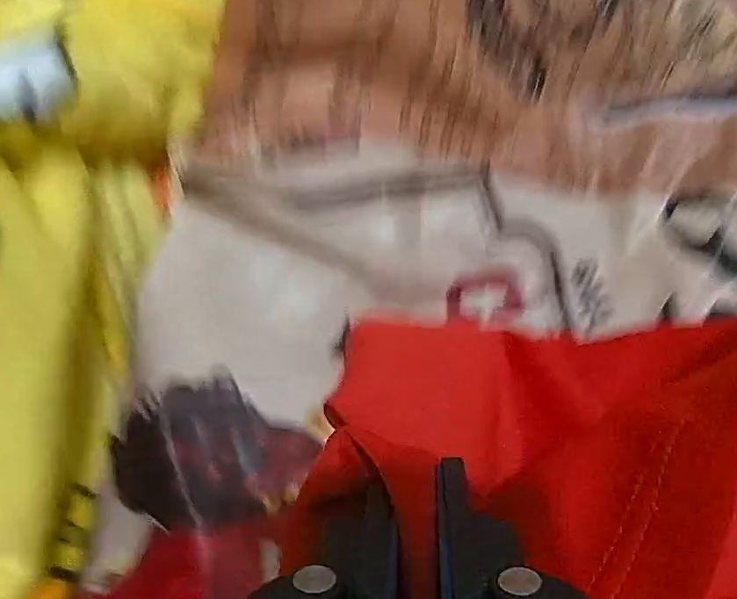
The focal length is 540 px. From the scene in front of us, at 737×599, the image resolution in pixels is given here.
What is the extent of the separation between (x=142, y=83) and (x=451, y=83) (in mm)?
136

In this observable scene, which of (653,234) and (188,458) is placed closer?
(188,458)

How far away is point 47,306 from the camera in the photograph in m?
0.135

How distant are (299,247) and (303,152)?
45 mm

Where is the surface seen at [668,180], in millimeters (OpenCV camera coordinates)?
(150, -63, 239)

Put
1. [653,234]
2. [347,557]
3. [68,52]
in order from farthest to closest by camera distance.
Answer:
[653,234]
[68,52]
[347,557]

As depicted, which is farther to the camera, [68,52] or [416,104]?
[416,104]

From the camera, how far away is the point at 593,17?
0.236m

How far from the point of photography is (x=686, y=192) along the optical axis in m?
0.232

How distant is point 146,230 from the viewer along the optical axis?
19.9 cm

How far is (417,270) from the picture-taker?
0.228 meters

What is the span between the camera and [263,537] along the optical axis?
0.563 feet

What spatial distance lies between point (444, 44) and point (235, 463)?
0.196 metres

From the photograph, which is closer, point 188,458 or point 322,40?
point 188,458

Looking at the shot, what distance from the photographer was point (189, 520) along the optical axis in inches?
6.71

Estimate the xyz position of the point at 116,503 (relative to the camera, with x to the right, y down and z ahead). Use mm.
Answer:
(-83, 63, 152)

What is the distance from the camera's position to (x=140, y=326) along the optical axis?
190mm

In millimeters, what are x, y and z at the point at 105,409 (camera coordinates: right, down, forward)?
(-88, 35, 161)

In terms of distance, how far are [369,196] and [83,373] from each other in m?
0.138

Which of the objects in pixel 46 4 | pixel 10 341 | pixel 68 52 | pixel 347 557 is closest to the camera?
pixel 347 557

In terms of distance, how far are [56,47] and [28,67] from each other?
0.017 metres

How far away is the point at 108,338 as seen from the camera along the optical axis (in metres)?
0.168

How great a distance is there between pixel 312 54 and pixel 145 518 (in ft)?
0.637
